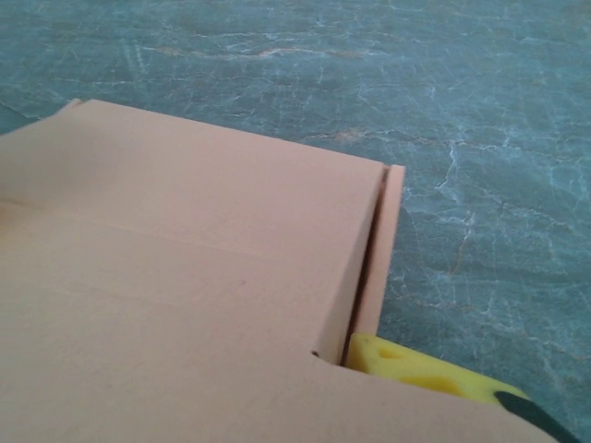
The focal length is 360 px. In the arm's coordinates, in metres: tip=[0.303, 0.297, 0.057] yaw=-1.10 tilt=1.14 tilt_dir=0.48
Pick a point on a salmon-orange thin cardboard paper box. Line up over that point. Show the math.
Salmon-orange thin cardboard paper box: pixel (186, 277)
Going straight down, the gripper lands at: (300, 354)
Offset right in the picture ≈ -0.034 m
Offset up in the picture ≈ 0.022 m
Picture right, in the arm's axes = (cos(yaw), sin(yaw)) = (cos(-1.10), sin(-1.10)) = (0.454, -0.891)
Picture up, in the arm's axes = (-sin(yaw), cos(yaw)) = (0.891, 0.454)
Move = offset right × picture right + offset up × picture up = -0.034 × (0.454, -0.891) + 0.022 × (0.891, 0.454) = (0.004, 0.040) m
New position = tip + move = (0.303, 0.297) + (0.004, 0.040) = (0.307, 0.337) m
Length of the move = √(0.004² + 0.040²) = 0.040 m
Lined up to begin with (within 0.02 m)? 0.040 ≥ 0.02, so no
